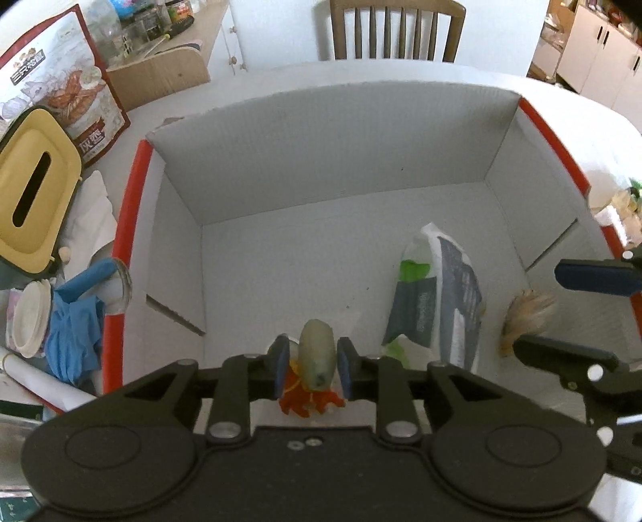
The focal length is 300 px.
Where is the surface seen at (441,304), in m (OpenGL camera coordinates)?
(0.064, -0.015, -0.144)

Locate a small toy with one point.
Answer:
(317, 361)

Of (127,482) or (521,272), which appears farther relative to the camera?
(521,272)

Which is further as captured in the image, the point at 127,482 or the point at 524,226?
the point at 524,226

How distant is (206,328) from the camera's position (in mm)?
211

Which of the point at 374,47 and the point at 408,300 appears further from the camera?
the point at 374,47

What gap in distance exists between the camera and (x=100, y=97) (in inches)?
10.40

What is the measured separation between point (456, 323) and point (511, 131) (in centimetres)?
17.1

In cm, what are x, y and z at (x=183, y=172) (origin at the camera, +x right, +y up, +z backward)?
(-9.4, 7.2, -18.9)

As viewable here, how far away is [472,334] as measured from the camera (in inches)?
6.29

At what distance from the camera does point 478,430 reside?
53 mm

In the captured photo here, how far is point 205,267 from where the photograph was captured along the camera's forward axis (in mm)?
230

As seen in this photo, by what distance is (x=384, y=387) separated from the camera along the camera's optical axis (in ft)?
0.269

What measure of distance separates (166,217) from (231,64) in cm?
64.4

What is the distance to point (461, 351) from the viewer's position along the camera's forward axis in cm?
13.5

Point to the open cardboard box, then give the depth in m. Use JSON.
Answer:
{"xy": [341, 157], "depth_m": 0.209}

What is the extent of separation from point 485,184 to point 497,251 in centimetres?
7.2

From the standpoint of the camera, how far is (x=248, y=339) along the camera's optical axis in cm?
20.7

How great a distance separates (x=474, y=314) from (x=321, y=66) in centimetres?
38.8
